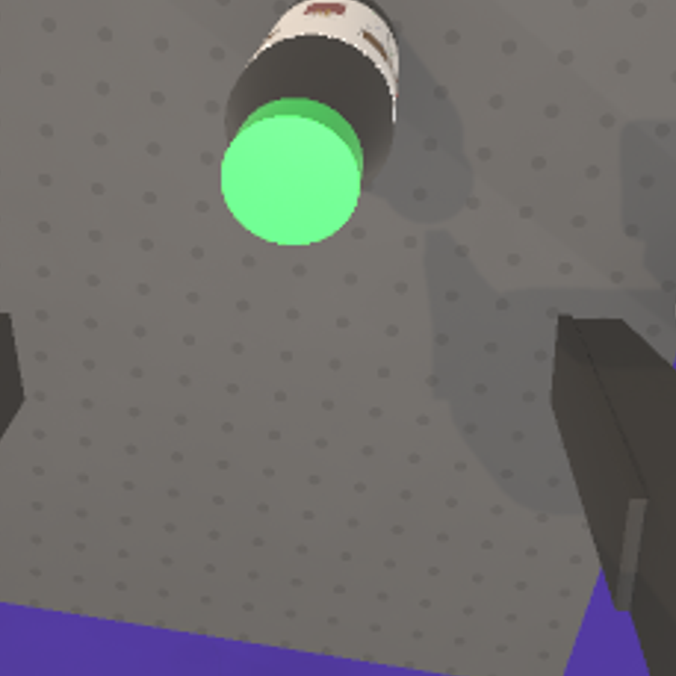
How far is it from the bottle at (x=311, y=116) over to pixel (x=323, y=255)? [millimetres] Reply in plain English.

A straight line from the bottle at (x=311, y=116) to pixel (x=323, y=255) would be 149 millimetres long.

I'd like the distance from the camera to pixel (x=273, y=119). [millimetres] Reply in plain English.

In this image, the depth of pixel (x=273, y=119) is roughly 174 millimetres.

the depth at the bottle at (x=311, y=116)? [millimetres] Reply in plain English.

Along the camera's viewing axis, the bottle at (x=311, y=116) is 175 millimetres out.

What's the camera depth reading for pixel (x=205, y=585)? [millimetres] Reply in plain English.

The distance between the lens and pixel (x=205, y=585) is 420 millimetres.

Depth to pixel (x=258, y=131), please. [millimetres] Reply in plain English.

The distance from the camera to pixel (x=258, y=131) is 175 millimetres.

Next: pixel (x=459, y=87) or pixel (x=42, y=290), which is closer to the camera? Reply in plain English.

Of pixel (x=459, y=87) and pixel (x=42, y=290), the lower depth value goes to pixel (x=459, y=87).

